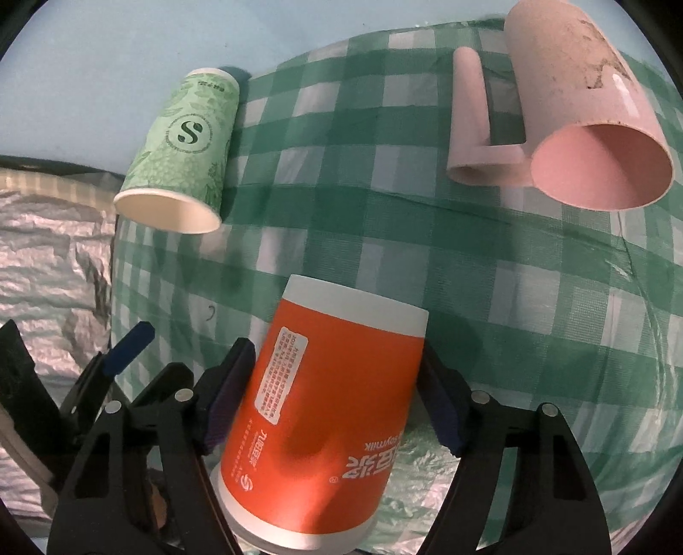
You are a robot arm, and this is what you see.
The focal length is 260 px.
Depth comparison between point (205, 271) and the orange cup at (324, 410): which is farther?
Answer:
Point (205, 271).
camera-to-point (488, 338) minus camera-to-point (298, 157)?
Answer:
-5.5 centimetres.
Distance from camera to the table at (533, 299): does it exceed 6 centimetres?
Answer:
Yes.
